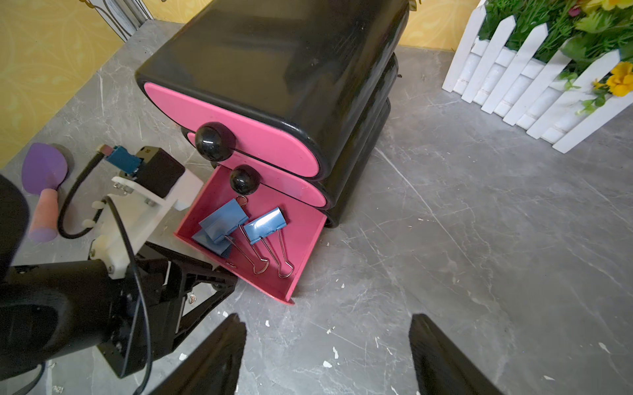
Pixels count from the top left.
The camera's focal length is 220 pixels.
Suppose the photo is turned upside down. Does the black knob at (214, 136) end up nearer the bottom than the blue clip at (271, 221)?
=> yes
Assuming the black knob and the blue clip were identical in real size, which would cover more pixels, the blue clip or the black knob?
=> the black knob
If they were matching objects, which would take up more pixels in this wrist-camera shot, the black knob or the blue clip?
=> the black knob
